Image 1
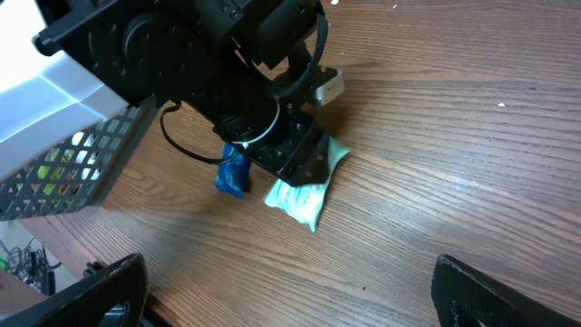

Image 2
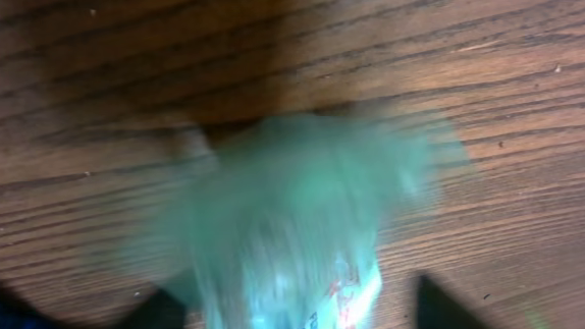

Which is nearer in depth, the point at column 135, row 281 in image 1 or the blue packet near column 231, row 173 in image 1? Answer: The point at column 135, row 281 in image 1.
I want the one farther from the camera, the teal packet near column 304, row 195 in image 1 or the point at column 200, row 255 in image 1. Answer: The point at column 200, row 255 in image 1.
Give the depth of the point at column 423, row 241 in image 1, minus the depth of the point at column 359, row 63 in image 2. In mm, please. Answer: 244mm.
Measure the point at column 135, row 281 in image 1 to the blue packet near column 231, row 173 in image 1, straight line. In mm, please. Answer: About 352mm.
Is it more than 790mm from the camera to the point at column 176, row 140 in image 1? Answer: No.
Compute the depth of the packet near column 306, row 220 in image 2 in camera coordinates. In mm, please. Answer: About 120mm.
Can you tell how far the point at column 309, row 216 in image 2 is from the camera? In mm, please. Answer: About 121mm.
